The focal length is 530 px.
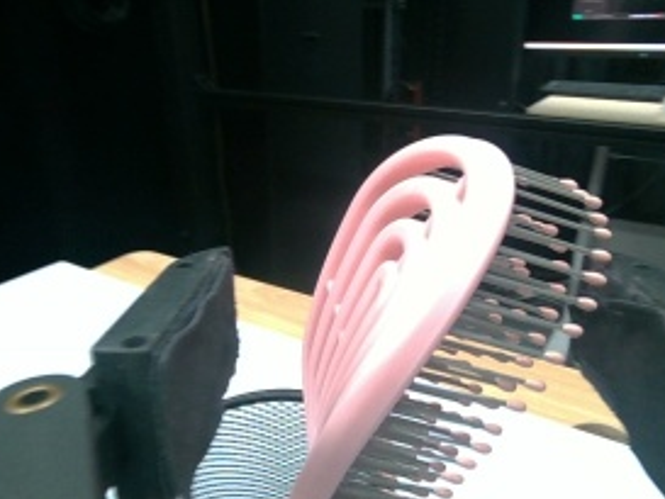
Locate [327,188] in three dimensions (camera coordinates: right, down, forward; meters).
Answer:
(-0.012, -0.177, 1.539)

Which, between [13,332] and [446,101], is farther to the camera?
[446,101]

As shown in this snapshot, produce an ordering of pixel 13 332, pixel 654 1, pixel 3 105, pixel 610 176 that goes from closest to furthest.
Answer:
1. pixel 13 332
2. pixel 3 105
3. pixel 654 1
4. pixel 610 176

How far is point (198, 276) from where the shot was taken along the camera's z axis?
0.089 meters

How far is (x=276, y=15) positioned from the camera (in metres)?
1.314

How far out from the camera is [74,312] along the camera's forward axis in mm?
486

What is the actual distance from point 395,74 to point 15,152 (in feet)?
4.120

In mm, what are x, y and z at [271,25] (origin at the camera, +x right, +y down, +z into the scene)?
(-149, -553, 1310)

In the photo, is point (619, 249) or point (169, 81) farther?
point (619, 249)

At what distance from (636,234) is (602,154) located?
0.865ft

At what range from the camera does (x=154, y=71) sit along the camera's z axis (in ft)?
4.481

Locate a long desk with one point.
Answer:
(595, 110)

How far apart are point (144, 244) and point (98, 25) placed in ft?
1.815

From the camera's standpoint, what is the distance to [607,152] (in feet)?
4.568

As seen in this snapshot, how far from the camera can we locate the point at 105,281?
547 millimetres

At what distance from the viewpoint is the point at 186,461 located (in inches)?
3.06

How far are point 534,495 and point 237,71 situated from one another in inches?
49.43

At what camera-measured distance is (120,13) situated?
4.131ft
